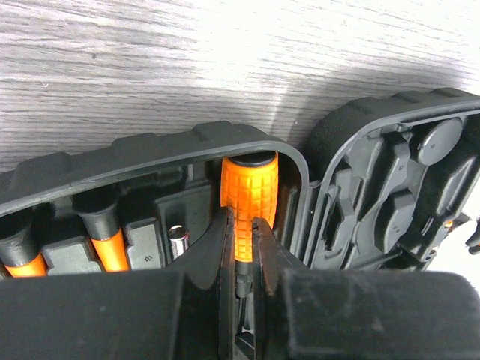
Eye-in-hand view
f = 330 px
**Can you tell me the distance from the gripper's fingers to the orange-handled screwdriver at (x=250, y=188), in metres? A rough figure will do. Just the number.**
0.02

